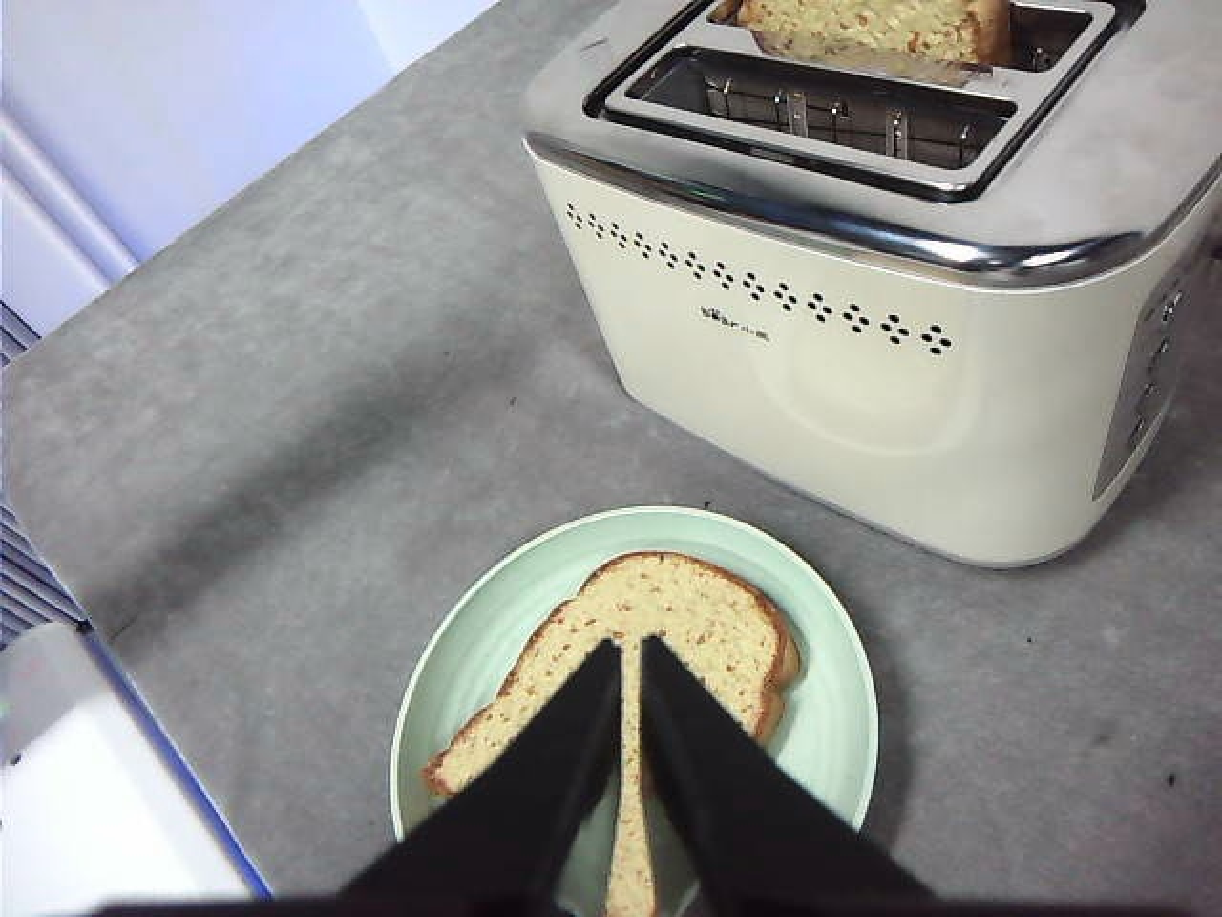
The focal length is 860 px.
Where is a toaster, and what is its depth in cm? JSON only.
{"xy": [913, 285], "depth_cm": 25.4}
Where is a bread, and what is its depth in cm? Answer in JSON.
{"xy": [940, 29], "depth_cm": 30.1}
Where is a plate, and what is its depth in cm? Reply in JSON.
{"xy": [825, 744], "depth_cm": 33.7}
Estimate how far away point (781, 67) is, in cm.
32.5
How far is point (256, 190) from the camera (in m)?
0.74
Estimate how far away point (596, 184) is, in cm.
32.5
